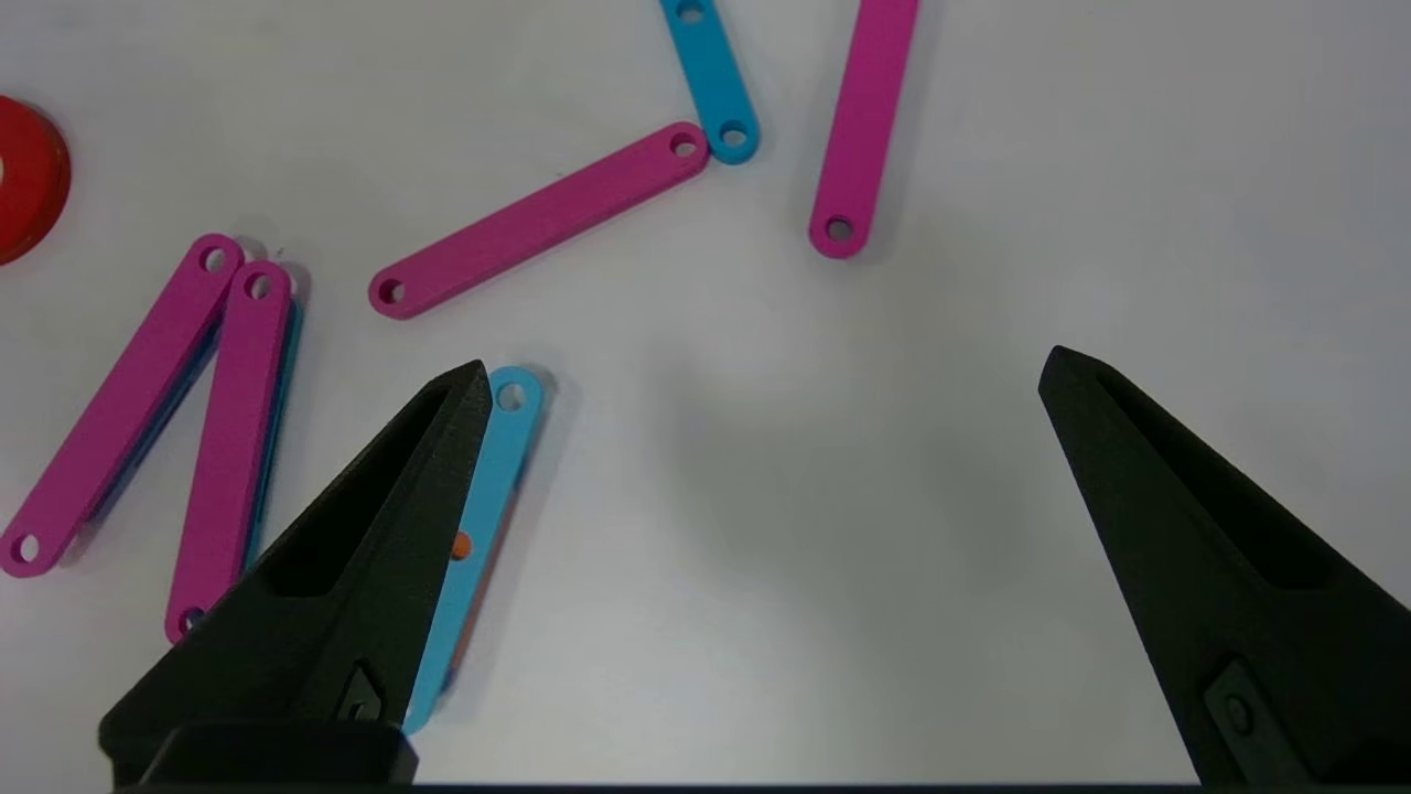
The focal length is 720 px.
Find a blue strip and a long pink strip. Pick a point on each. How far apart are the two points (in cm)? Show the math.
Blue strip: pixel (712, 97), depth ≈ 24.8 cm
Long pink strip: pixel (85, 467), depth ≈ 23.7 cm
Difference in the image plane ≈ 24.5 cm
Depth difference = 24.8 - 23.7 = 1.1 cm
Distance = √(difference in the image plane² + depth difference²) = √(24.5² + 1.1²) = 24.5 cm
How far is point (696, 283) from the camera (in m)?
0.247
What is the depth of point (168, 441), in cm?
24.9
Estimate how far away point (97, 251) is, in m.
0.262
